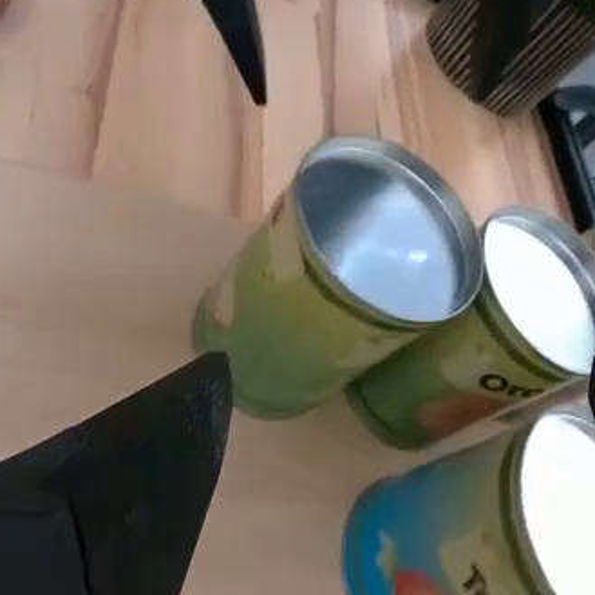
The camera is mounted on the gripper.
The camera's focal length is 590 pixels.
In which direction and by how much should the end effector translate sideways to align with the pear can at (335,284)? A rough figure will do. 2 centimeters left
fingertips to the pear can at (335,284), forward component along the tool axis only? A rough figure will do. About 5 centimeters
